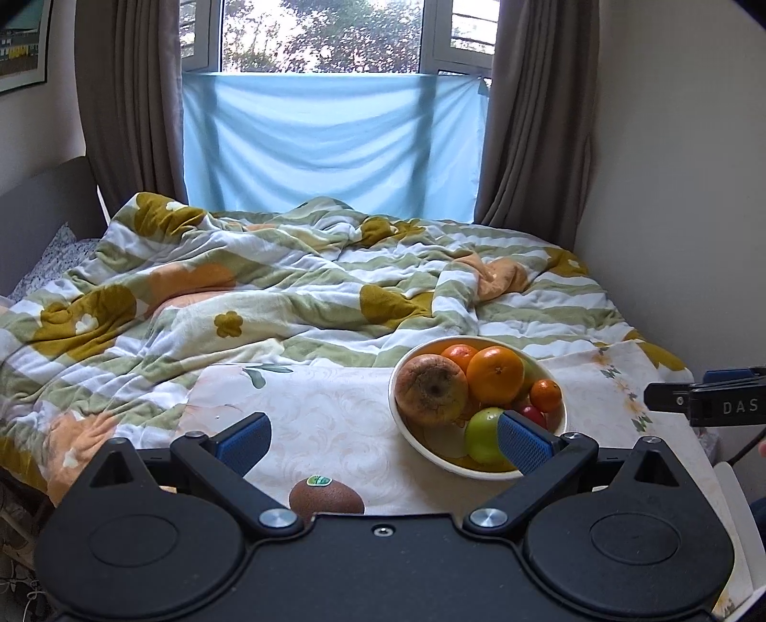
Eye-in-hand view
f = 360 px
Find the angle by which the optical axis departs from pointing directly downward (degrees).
55°
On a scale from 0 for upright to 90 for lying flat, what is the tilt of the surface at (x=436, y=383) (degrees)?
55°
